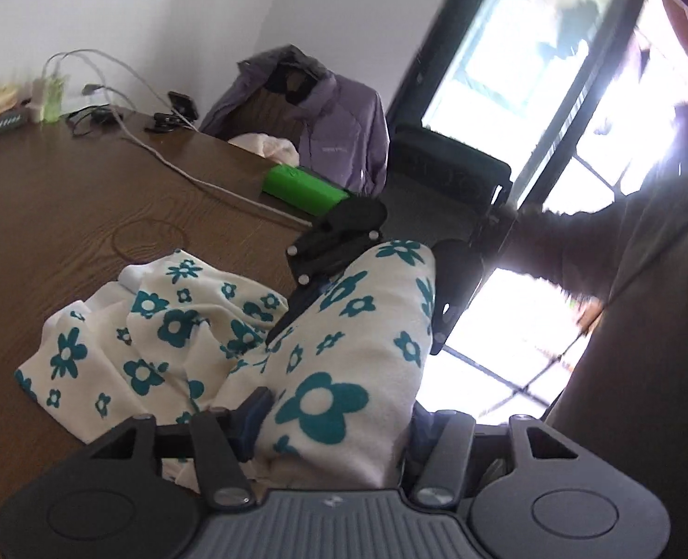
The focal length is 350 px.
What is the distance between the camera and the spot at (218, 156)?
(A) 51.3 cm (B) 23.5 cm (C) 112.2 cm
A
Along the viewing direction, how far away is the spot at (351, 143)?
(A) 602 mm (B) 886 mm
B
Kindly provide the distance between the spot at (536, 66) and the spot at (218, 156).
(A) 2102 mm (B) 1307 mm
B
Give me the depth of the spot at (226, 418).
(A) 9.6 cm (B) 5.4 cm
A
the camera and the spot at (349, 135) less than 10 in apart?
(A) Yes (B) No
B
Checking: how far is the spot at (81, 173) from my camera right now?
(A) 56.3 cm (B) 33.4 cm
B
